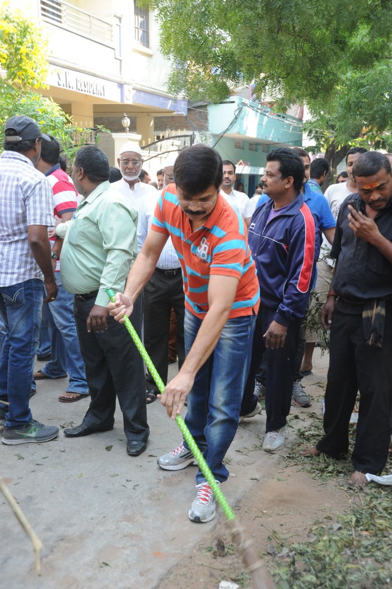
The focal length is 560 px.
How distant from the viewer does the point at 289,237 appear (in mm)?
4102

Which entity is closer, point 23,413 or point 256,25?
point 23,413

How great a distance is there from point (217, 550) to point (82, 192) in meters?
2.58

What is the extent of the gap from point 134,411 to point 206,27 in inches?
156

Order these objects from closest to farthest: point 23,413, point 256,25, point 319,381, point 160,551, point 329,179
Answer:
point 160,551
point 23,413
point 256,25
point 319,381
point 329,179

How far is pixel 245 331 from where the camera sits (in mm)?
3410

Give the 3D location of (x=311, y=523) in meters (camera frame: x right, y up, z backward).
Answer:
(0.69, -1.36, -3.34)

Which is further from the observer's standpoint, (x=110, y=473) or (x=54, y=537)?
(x=110, y=473)

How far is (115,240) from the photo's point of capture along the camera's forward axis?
388 centimetres

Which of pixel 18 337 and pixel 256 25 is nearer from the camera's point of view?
pixel 18 337

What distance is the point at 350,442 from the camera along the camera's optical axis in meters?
4.40

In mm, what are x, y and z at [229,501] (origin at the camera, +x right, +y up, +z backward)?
(211, -1313, -3553)

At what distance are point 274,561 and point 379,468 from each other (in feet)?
3.78

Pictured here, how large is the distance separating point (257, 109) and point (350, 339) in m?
19.5

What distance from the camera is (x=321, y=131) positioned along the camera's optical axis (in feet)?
62.7

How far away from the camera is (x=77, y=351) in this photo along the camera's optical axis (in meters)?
5.27

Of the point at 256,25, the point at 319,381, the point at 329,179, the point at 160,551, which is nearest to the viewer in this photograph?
the point at 160,551

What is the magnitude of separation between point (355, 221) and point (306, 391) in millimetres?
2666

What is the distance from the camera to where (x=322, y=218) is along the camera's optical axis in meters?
5.12

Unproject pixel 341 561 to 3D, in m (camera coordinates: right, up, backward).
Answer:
(0.76, -1.39, -2.92)

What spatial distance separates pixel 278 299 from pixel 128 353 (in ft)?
3.90

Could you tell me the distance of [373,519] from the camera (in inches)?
131

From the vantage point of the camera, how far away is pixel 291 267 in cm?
412
